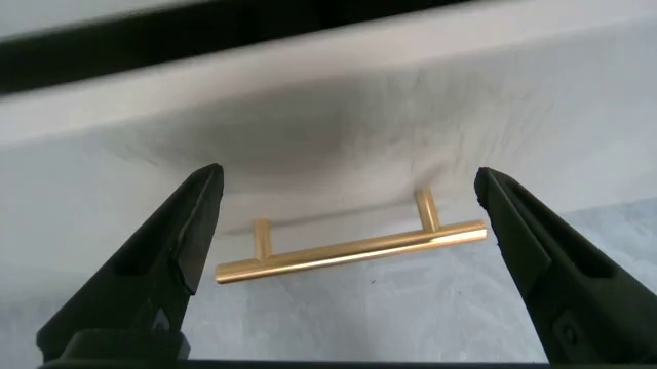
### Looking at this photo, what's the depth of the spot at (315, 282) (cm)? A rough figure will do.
roughly 60cm

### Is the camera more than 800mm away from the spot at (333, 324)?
no

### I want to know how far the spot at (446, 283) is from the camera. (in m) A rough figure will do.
roughly 0.57m

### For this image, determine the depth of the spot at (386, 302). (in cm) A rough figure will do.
roughly 58cm

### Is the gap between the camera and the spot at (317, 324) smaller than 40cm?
no

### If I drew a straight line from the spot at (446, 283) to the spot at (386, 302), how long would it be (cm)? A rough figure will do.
roughly 11cm

